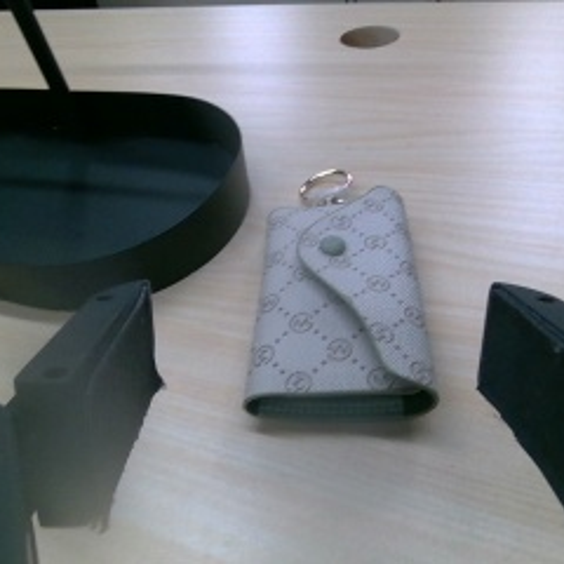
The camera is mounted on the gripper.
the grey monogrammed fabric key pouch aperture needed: 5.9 cm.
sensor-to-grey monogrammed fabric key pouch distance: 17.7 cm.
